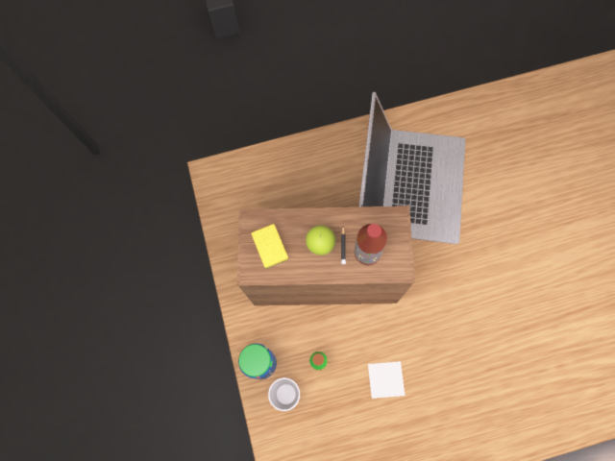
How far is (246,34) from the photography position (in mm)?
2784

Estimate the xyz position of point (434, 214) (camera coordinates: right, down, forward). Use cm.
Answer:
(39.0, -4.9, 161.1)

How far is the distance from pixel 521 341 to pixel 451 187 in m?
0.497

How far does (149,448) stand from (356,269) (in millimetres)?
1455

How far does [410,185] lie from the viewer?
1640 millimetres

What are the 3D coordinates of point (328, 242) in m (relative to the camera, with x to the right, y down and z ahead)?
(0.048, 0.028, 1.227)

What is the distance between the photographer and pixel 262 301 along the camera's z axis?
4.850ft

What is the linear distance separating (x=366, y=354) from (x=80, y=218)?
1655 millimetres

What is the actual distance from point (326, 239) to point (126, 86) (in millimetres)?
1936

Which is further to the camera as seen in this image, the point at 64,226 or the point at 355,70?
the point at 355,70

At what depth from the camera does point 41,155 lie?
2610 millimetres

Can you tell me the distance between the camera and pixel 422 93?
2.646 metres

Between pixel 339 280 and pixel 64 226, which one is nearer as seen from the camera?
pixel 339 280

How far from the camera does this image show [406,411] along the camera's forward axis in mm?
1456

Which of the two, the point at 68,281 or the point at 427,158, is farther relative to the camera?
the point at 68,281

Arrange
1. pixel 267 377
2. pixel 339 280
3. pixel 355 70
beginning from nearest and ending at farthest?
pixel 339 280, pixel 267 377, pixel 355 70

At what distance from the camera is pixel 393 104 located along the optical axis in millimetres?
2633

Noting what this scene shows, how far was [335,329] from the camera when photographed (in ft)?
5.015

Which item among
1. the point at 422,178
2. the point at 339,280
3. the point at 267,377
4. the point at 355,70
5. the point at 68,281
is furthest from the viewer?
the point at 355,70

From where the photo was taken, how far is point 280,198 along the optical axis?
1.655 meters

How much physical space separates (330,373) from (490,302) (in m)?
0.513

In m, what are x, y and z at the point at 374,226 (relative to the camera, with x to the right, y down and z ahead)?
(0.141, -0.009, 1.112)

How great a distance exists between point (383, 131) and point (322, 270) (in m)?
0.559
